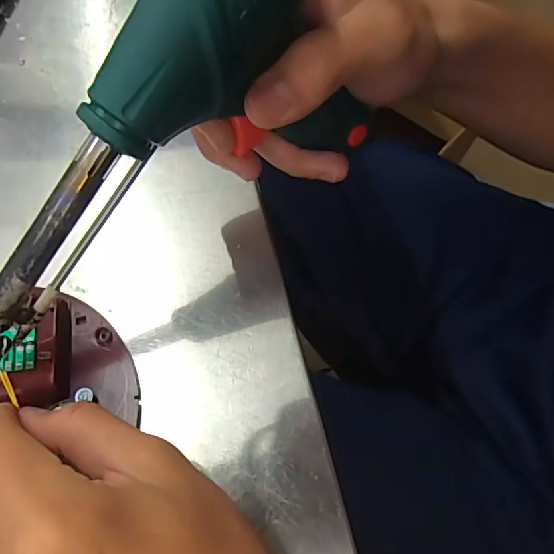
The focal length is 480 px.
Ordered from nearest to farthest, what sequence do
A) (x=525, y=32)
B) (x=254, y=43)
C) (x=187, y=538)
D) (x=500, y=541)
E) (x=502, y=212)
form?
1. (x=187, y=538)
2. (x=254, y=43)
3. (x=525, y=32)
4. (x=500, y=541)
5. (x=502, y=212)

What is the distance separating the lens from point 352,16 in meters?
0.182

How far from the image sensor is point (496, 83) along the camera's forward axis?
28.1cm

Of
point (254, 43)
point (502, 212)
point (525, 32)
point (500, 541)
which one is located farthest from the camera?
point (502, 212)

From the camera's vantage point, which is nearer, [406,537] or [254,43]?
[254,43]

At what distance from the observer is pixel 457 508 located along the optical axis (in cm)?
32.4

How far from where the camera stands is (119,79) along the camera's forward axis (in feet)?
0.474

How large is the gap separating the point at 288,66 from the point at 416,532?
297mm

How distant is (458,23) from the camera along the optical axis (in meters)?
0.235

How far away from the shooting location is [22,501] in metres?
0.114

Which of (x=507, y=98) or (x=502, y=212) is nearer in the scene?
(x=507, y=98)

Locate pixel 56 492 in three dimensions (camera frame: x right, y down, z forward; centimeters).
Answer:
(-5.8, 5.6, 11.8)

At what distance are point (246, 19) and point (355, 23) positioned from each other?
5.3cm

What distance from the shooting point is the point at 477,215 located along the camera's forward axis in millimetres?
429

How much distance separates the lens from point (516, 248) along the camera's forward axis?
1.335 feet

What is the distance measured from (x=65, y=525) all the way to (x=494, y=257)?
0.376 metres

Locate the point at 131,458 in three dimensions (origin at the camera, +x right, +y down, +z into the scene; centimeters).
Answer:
(-4.9, 6.0, 15.3)

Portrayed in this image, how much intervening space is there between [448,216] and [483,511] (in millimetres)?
226

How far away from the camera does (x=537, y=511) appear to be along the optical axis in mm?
302

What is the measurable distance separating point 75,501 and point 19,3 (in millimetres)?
362

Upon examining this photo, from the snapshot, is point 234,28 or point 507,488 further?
point 507,488

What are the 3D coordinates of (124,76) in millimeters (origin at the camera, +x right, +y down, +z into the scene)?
(-48, -61, 144)

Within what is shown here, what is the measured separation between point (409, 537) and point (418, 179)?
293 mm
